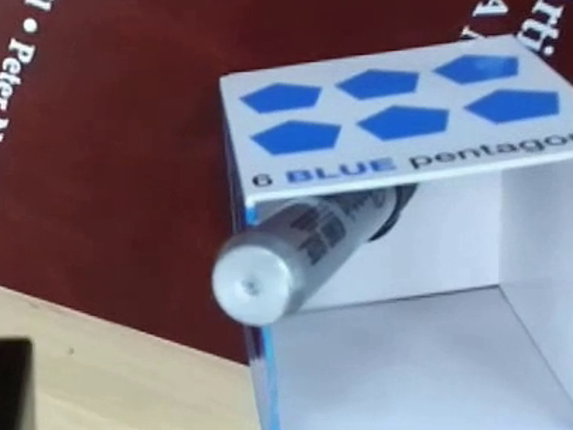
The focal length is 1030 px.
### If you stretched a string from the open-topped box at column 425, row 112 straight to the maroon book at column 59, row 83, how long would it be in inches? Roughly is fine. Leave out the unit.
4

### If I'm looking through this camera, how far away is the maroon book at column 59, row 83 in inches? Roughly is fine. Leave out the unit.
13

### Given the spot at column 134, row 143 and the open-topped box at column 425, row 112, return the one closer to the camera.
open-topped box at column 425, row 112

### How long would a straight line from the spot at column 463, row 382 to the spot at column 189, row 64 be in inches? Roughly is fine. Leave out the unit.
5

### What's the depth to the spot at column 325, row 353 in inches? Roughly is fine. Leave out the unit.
13

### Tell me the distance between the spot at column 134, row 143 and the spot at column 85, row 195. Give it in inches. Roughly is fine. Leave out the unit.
1

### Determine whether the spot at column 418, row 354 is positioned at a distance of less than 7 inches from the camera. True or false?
false

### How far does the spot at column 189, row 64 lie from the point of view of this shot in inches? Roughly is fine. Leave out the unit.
13

